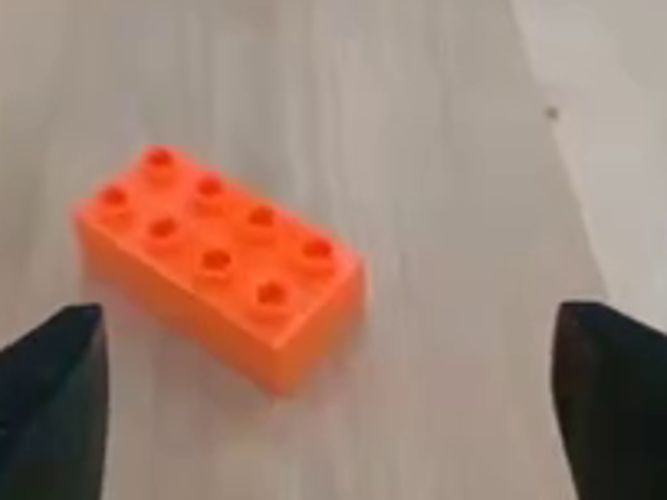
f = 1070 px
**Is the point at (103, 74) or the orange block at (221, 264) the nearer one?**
The orange block at (221, 264) is nearer.

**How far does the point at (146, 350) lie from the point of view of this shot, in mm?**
I'd estimate 242 mm.

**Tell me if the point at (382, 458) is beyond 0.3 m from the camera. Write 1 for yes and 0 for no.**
0

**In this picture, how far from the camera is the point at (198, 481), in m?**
I'd estimate 0.222 m.

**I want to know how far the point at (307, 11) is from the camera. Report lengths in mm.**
Roughly 327 mm.

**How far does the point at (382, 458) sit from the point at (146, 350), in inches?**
That's roughly 2.3 in.

